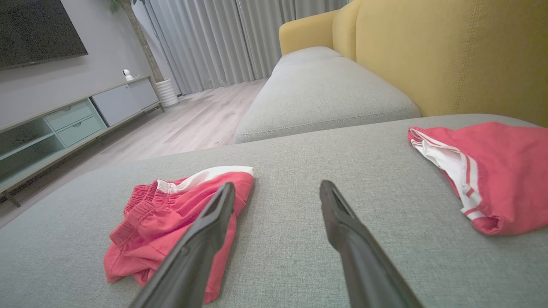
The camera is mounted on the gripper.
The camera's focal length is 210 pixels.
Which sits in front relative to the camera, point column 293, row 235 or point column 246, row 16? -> point column 293, row 235
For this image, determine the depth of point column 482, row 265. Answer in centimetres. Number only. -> 16.2
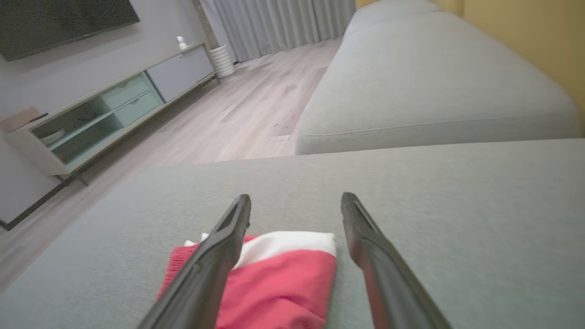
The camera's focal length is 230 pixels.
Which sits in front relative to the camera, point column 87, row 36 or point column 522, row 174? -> point column 522, row 174
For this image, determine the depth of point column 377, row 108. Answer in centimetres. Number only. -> 49.3
